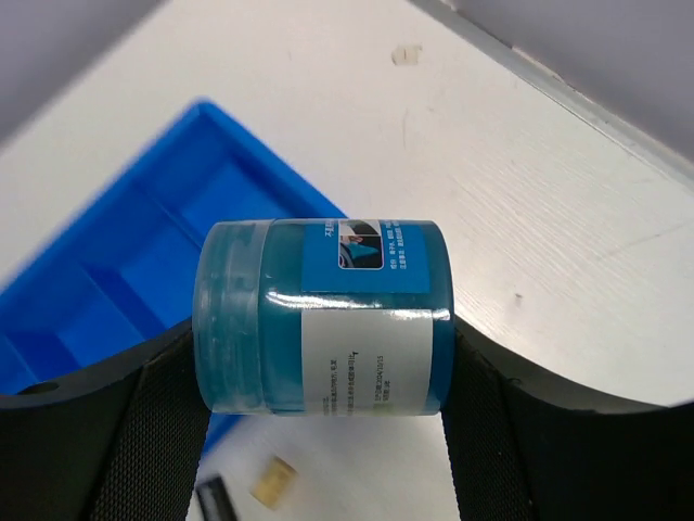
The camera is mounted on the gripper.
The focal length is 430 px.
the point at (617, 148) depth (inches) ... 15.1
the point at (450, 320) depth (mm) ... 113
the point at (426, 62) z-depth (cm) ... 42.9
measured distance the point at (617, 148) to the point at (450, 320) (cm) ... 36.9
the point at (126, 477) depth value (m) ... 0.081
